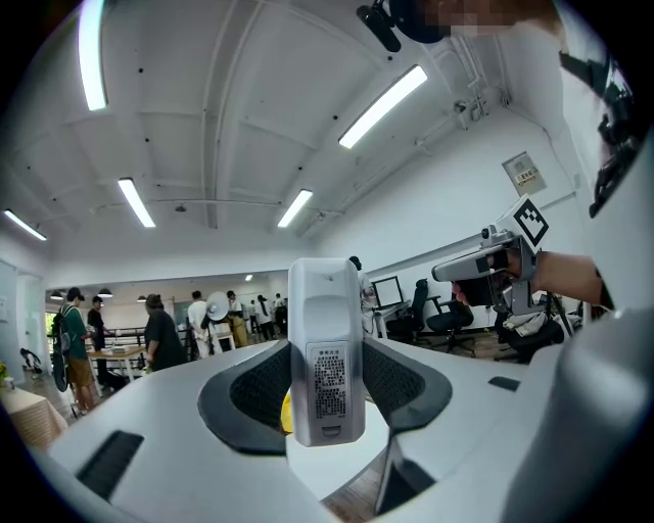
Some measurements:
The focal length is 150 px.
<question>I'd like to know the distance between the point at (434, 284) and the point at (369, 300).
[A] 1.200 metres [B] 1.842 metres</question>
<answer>[A] 1.200 metres</answer>
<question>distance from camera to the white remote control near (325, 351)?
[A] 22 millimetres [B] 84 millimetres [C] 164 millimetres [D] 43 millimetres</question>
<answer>[B] 84 millimetres</answer>
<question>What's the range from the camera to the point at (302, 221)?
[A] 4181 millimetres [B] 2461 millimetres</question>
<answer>[A] 4181 millimetres</answer>
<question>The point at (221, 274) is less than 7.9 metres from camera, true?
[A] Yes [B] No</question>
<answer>[A] Yes</answer>
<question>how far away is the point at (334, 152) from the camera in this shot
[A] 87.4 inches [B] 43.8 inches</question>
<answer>[A] 87.4 inches</answer>
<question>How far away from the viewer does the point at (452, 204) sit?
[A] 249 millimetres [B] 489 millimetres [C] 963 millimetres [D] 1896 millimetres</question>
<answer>[D] 1896 millimetres</answer>
